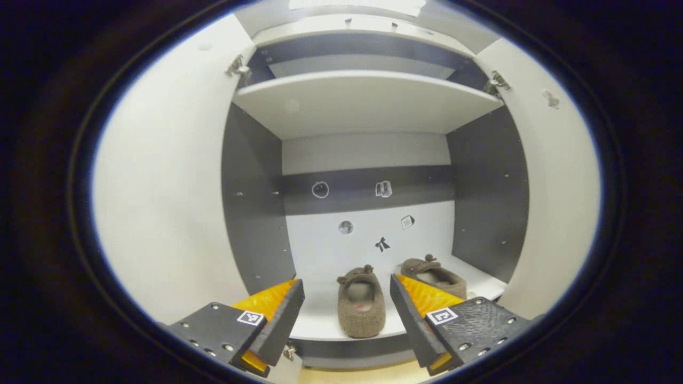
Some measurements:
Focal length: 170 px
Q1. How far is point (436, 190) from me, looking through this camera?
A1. Estimated at 43.8 cm.

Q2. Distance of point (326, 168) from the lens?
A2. Maybe 42.6 cm.

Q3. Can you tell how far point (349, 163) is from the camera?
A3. About 42.9 cm from the camera.

